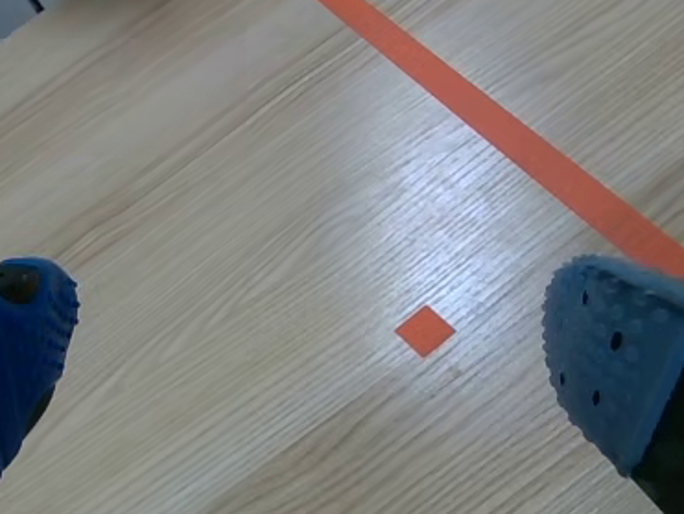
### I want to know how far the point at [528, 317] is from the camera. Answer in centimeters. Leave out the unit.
34.2

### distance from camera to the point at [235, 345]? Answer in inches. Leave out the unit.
14.4

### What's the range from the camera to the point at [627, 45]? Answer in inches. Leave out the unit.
16.0

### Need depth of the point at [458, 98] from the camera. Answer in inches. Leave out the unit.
16.2

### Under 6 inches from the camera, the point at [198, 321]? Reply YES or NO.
NO

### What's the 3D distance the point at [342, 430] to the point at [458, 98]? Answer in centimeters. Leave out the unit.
19.5

